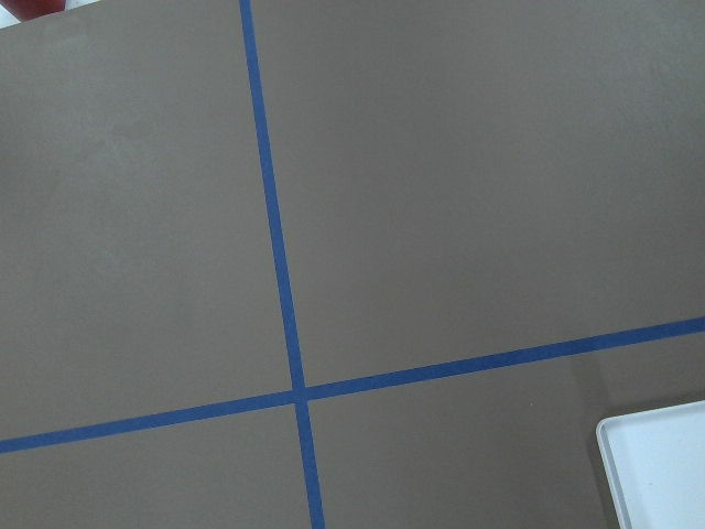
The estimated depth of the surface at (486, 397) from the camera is 14.8 in.
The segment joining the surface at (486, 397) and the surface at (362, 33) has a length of 12.7 in.
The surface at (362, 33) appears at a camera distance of 17.7 in.
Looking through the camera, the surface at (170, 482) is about 15.6 in away.
